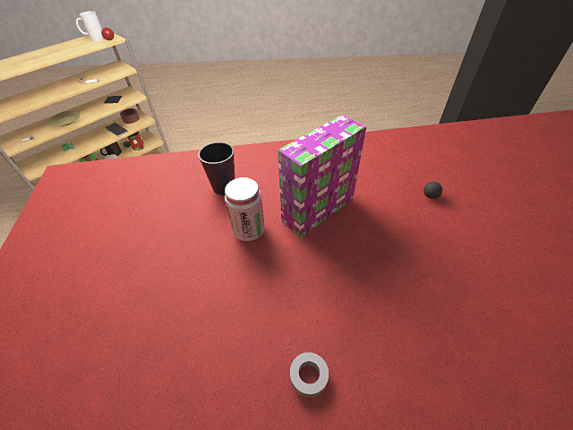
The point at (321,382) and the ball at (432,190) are 47.9cm apart.
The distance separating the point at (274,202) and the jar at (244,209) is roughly 16.3cm.
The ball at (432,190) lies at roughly 71.1cm from the camera.
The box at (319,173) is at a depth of 57.6cm.
